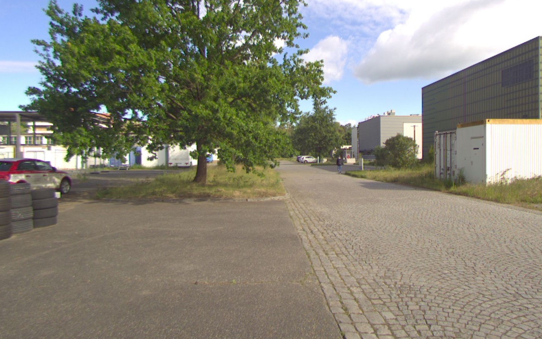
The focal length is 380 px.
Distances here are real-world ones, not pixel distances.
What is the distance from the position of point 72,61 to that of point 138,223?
4560 mm

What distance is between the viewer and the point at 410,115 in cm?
7119

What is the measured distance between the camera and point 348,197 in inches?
534

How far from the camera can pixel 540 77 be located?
28.6 metres

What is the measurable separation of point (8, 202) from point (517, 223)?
10.2 m

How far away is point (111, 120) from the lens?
52.4 ft

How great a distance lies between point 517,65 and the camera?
103 feet

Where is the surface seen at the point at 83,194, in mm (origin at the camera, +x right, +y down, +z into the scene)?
(-7347, 963, 15735)

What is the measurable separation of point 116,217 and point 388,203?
25.2ft

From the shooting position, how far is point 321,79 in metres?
16.0

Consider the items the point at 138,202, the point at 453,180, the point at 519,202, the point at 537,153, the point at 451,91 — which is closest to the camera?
the point at 519,202

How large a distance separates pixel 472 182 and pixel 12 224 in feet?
50.9

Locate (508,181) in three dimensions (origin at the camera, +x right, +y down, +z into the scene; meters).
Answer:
(8.58, 0.43, 13.22)

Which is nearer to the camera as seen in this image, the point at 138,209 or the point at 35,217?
the point at 35,217

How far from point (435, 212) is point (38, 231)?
9.08m

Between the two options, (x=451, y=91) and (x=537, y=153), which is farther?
(x=451, y=91)

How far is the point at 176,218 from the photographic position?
947cm

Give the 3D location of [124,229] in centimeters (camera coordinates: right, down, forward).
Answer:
(-299, 118, 817)

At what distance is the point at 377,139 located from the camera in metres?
73.5

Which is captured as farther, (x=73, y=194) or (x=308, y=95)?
(x=73, y=194)

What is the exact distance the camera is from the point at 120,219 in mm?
9491

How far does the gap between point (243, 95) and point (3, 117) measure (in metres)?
51.3

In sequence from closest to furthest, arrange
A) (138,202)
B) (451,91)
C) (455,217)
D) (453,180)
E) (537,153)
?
(455,217), (138,202), (537,153), (453,180), (451,91)
